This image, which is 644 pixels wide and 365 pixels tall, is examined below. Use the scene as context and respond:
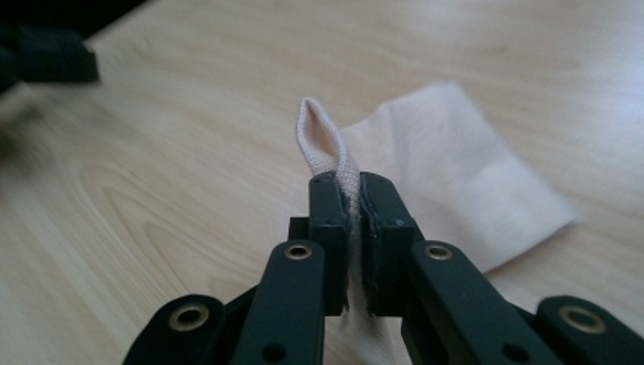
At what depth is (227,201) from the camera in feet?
0.616

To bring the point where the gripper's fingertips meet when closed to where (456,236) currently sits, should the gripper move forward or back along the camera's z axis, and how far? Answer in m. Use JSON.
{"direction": "forward", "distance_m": 0.026}

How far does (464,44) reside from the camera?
22.8cm

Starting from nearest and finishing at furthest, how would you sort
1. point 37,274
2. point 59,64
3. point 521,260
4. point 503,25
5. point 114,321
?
point 521,260, point 114,321, point 37,274, point 59,64, point 503,25

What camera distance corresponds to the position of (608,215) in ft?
0.464

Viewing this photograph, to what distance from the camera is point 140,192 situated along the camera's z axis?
0.676 feet

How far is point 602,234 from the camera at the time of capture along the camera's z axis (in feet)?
0.450

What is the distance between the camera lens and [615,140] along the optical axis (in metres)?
0.162

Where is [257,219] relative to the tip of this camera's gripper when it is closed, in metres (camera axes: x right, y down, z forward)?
(-0.043, 0.013, 0.064)

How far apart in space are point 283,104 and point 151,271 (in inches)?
5.17

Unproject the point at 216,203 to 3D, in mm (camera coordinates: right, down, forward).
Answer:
(-60, 12, 188)

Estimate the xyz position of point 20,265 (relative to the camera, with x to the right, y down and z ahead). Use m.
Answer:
(-0.174, 0.048, 0.190)

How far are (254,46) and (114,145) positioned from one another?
0.445 feet

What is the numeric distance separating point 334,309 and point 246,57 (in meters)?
0.245

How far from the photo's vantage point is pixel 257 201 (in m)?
0.183

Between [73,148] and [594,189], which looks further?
[73,148]

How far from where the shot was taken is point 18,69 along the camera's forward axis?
0.197 meters

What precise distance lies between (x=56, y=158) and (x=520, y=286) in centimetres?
30.4

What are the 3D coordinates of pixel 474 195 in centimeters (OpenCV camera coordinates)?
(7.1, 0.6, 15.2)

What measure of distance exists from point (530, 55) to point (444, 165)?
4.38 inches

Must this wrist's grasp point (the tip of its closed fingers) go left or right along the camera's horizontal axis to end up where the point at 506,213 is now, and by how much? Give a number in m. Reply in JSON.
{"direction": "right", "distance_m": 0.070}

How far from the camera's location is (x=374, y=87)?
0.220 m

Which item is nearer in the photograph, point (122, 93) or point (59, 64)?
point (59, 64)

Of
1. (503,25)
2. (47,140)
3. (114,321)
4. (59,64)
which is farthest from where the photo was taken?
(47,140)

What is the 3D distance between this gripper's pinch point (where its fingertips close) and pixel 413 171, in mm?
68

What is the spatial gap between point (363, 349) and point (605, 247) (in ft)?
0.363

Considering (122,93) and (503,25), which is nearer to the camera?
(503,25)
